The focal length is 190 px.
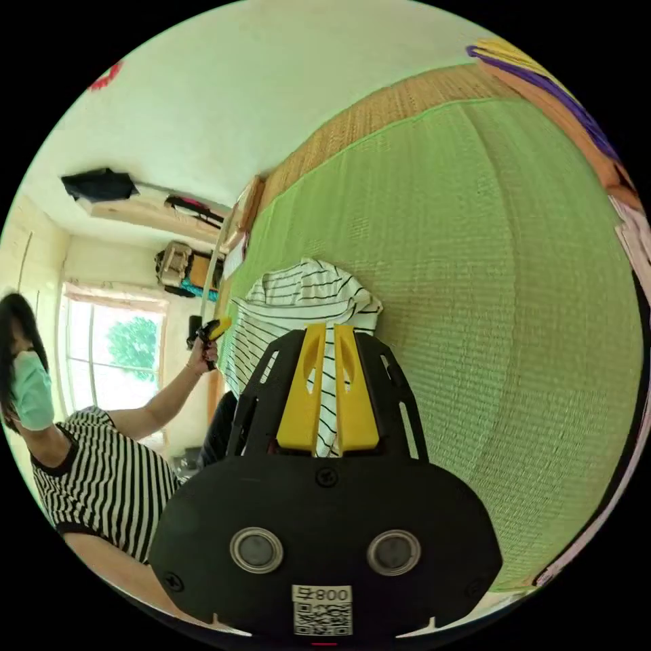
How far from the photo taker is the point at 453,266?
0.168m

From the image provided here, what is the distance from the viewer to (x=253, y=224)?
71.2 centimetres

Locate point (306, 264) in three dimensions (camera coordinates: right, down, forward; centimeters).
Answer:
(-4.1, -12.4, 34.4)

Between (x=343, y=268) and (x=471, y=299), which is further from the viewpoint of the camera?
(x=343, y=268)

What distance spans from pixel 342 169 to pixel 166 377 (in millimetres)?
3306

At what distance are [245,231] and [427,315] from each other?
82.9 centimetres

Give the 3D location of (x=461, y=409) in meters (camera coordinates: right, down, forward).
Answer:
(0.125, 0.074, 0.146)

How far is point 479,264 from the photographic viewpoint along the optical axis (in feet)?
0.479

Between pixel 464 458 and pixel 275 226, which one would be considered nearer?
pixel 464 458

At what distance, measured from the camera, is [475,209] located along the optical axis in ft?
0.477

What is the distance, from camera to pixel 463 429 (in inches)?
5.47

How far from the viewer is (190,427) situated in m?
2.537

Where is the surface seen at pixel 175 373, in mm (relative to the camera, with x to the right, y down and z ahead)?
(-2354, 651, 2319)

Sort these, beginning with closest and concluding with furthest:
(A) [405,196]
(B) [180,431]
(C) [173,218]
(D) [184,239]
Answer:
(A) [405,196] → (C) [173,218] → (D) [184,239] → (B) [180,431]

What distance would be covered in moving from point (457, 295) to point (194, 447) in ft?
13.546

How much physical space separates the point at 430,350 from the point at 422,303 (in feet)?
0.168

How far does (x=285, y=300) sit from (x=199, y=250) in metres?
2.266

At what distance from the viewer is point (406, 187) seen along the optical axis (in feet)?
0.701

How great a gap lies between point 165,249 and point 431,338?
280.8 centimetres

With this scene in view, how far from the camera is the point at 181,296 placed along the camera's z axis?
2.144 metres

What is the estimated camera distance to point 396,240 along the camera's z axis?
0.224 metres

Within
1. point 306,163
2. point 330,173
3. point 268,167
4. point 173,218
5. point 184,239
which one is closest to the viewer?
point 330,173

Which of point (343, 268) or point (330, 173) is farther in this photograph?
point (330, 173)
